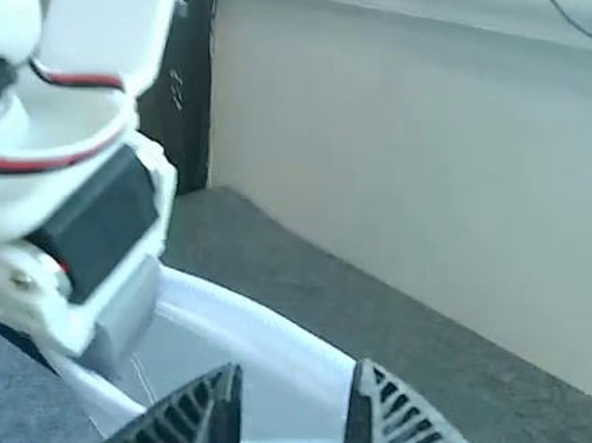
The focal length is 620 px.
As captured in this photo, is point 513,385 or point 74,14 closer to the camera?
point 74,14

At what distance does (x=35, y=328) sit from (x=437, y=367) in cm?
38.8

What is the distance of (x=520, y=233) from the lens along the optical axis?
0.477 meters

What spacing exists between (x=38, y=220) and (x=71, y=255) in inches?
0.45

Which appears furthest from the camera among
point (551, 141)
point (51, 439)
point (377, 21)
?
point (377, 21)

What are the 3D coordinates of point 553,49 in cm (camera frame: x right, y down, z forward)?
(17.3, -11.5, 43.1)

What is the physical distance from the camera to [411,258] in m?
0.563

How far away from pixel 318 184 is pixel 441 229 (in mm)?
154

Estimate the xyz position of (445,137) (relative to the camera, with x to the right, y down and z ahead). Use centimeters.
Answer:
(12.1, -6.8, 51.3)

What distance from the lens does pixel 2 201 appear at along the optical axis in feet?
0.379

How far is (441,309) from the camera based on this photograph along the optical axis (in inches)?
21.50

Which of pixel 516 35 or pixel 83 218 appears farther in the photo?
pixel 516 35

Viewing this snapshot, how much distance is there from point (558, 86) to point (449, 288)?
186 millimetres

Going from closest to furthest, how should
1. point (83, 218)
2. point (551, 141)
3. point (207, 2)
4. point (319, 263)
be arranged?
point (83, 218) → point (551, 141) → point (319, 263) → point (207, 2)

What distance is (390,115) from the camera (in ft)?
1.814

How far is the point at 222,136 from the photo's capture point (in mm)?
751

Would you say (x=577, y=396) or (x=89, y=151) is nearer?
(x=89, y=151)

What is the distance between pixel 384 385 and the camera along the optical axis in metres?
0.115

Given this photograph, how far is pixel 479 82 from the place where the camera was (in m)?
0.481

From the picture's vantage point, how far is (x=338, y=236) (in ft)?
2.064

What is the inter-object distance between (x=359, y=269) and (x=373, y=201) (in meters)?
0.068

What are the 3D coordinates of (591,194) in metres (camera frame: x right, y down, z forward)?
(0.201, -0.018, 0.432)
